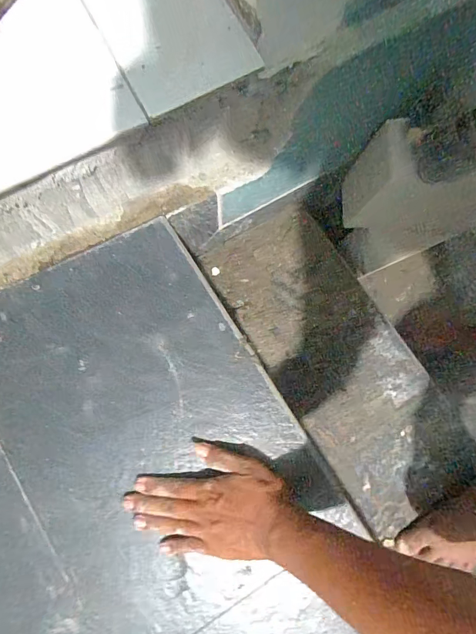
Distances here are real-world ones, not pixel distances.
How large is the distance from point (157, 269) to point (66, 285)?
124mm

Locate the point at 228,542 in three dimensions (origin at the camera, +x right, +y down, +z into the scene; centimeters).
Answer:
(-1.2, 24.5, 42.7)

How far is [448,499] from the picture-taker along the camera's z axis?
686mm

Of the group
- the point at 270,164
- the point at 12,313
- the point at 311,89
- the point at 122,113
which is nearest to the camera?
the point at 122,113

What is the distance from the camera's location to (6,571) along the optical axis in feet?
1.468

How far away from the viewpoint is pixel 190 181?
539 millimetres

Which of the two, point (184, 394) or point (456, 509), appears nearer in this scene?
point (184, 394)

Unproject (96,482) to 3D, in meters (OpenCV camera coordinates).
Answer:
(-0.177, 0.202, 0.469)

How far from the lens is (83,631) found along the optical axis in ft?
1.459

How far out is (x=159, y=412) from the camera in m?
0.485

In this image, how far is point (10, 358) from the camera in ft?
1.581

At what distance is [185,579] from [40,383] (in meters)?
0.296

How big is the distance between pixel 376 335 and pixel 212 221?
379 mm

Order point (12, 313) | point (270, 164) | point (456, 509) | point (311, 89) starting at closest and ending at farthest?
point (311, 89)
point (12, 313)
point (270, 164)
point (456, 509)

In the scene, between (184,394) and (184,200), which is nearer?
(184,394)

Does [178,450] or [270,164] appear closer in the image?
[178,450]

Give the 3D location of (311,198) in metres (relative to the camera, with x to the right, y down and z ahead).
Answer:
(0.135, -0.224, 0.723)

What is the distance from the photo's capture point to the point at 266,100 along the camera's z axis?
445mm

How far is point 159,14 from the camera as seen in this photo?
1.108ft

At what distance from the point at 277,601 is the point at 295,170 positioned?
0.596m

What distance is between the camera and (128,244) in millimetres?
515

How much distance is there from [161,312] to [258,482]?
23.9 centimetres

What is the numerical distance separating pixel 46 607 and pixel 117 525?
11.8cm
